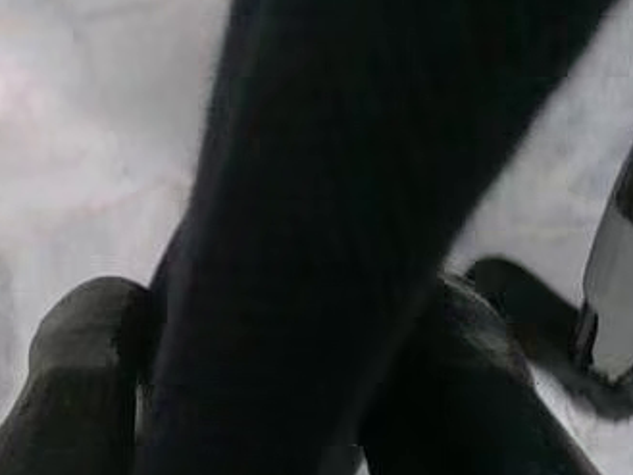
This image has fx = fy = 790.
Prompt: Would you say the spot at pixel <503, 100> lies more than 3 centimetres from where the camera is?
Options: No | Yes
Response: Yes

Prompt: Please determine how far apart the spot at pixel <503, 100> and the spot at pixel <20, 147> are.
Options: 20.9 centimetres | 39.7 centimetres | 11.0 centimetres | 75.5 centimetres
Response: 75.5 centimetres

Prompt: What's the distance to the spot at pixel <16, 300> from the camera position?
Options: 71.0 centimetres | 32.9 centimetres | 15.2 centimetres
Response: 71.0 centimetres

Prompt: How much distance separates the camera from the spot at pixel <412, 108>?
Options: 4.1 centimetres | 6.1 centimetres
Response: 6.1 centimetres

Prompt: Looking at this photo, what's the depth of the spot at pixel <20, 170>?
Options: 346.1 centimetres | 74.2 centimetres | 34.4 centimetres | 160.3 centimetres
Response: 74.2 centimetres

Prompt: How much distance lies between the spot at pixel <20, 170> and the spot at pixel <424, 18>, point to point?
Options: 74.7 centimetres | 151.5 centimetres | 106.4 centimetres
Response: 74.7 centimetres

